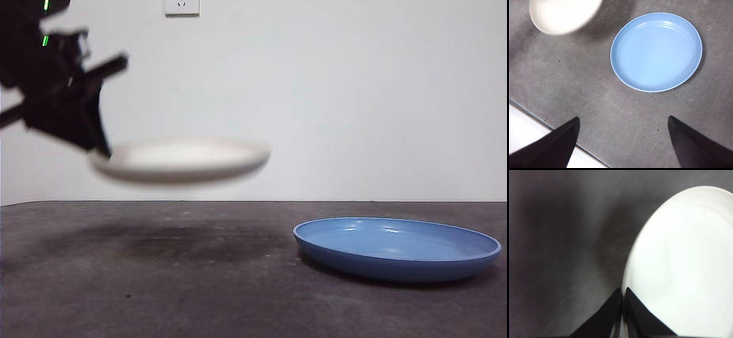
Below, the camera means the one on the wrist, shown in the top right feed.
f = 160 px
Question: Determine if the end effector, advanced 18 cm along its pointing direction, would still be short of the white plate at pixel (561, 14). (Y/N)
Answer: Y

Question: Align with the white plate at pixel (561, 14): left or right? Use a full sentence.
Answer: The white plate at pixel (561, 14) is positioned to the gripper's left.

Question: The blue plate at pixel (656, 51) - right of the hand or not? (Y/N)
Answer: Y

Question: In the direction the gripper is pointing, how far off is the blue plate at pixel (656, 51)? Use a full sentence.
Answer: The axial distance from the jaws to the blue plate at pixel (656, 51) is 0.270 m.

